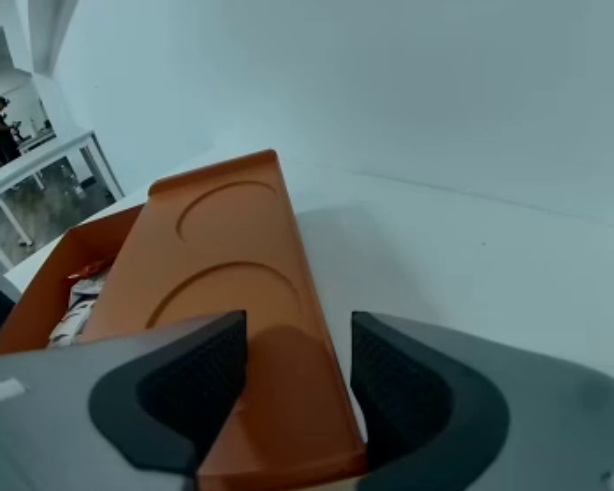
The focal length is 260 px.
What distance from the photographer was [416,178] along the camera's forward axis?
0.29 metres

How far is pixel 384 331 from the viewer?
0.08m

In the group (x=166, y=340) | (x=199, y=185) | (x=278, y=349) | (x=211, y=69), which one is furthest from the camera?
(x=211, y=69)

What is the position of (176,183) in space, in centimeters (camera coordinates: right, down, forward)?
(-10.7, -4.7, 20.0)

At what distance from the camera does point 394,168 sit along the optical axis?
11.91 inches

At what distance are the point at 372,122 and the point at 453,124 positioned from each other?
3.65 inches

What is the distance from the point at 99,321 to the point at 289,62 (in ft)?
1.09

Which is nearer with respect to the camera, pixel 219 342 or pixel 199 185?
pixel 219 342

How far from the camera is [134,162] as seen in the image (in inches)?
40.28

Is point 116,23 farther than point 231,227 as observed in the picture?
Yes

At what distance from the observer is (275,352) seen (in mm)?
112

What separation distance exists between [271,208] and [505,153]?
9.08 inches

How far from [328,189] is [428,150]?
130 millimetres

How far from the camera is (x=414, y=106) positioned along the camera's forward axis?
0.24m

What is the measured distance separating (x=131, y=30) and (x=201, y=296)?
71.4 centimetres

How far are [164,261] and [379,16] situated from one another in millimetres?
279

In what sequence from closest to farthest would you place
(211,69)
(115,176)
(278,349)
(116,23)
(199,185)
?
(278,349)
(199,185)
(211,69)
(116,23)
(115,176)

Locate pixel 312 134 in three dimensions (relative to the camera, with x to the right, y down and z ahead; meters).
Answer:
(0.008, -0.154, 0.348)

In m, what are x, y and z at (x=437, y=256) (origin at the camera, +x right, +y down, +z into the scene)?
(0.114, 0.012, 0.223)

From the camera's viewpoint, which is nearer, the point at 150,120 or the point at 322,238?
the point at 322,238

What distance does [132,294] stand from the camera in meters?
0.14

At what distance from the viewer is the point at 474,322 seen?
17.5 cm

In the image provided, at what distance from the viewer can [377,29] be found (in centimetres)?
20.0
